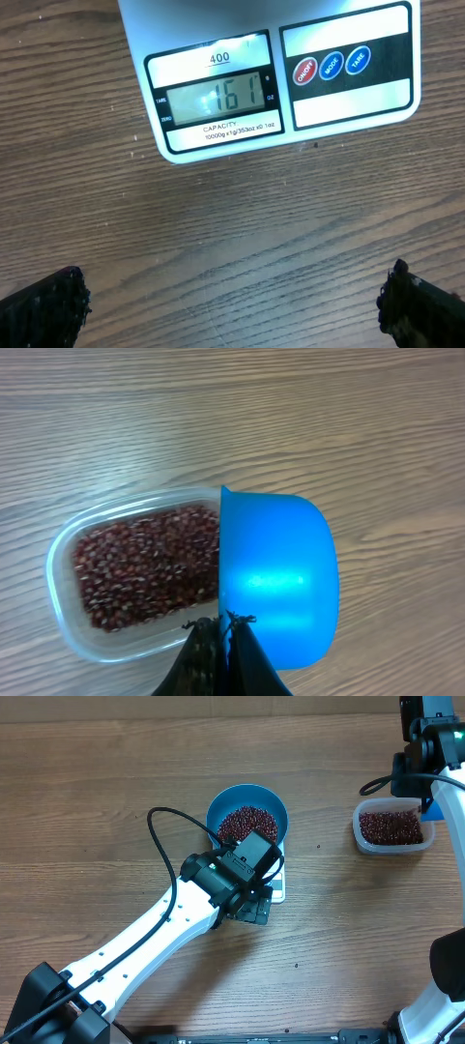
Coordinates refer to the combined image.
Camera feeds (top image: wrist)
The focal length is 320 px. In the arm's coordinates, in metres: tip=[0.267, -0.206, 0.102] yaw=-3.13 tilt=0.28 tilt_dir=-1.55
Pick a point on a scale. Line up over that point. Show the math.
Scale: pixel (347, 110)
Where the gripper would land: (240, 196)
Gap right in the picture: about 0.060 m
Gap up in the picture: about 0.055 m
Picture right, in the arm's axes = (cos(yaw), sin(yaw)) = (cos(-3.13), sin(-3.13)) = (-1.000, -0.012)
Picture up, in the arm's axes = (-sin(yaw), cos(yaw)) = (0.012, -1.000)
Move = gap right * picture right + gap up * picture up = 0.060 * (-1.000, -0.012) + 0.055 * (0.012, -1.000) = (-0.059, -0.056) m
Target = tip + move = (0.267, -0.206) + (-0.059, -0.056) = (0.208, -0.262) m
Distance to move = sqrt((-0.059)^2 + (-0.056)^2) = 0.081 m
Already lined up (within 0.02 m)? 0.081 >= 0.02, so no
